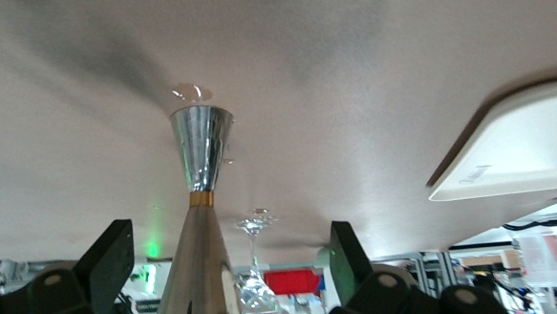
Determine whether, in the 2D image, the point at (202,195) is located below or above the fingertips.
above

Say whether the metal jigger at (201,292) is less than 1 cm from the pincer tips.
no

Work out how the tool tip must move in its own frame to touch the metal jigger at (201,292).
1.5 cm to the left, 2.8 cm down, 1.0 cm forward

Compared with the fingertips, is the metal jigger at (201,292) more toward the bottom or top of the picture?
bottom

